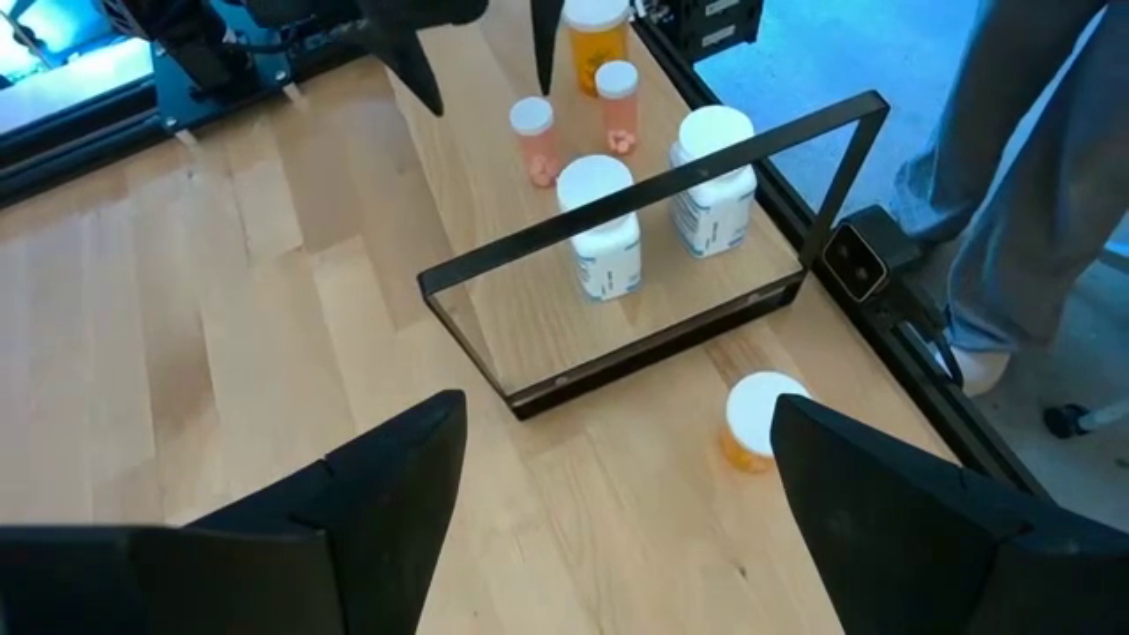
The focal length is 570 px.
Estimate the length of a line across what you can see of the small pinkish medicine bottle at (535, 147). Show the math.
Actual size ~ 6.2 cm
Edges: (528, 97), (541, 186)
Apparent size = sqrt((541 - 528)**2 + (186 - 97)**2) = 90 px
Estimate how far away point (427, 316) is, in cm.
42.4
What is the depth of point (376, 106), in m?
0.53
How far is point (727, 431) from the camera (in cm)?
30.6
